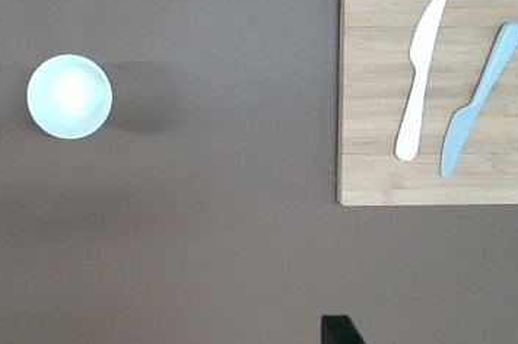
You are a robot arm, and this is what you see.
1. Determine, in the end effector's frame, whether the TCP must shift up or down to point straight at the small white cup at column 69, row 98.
up
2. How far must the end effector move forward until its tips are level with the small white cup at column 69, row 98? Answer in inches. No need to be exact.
14
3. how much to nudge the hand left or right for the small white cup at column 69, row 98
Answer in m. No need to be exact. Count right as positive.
-0.10
